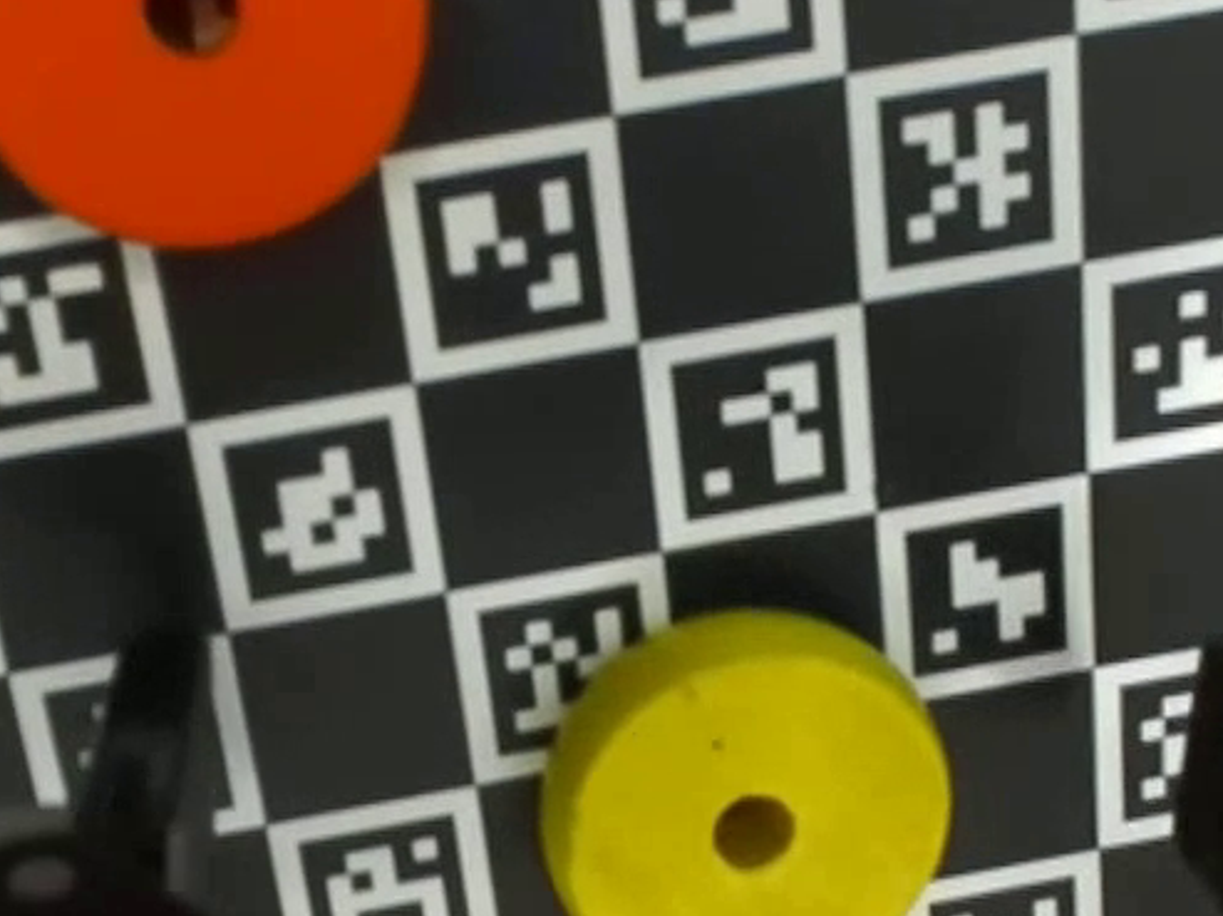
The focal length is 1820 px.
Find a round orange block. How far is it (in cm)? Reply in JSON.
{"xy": [184, 3], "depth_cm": 14.4}
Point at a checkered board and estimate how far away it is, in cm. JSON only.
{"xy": [1065, 251], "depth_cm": 16.0}
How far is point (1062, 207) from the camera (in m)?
0.158
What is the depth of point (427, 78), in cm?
15.0
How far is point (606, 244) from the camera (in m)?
0.155
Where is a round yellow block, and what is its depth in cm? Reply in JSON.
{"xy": [745, 785], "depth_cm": 16.2}
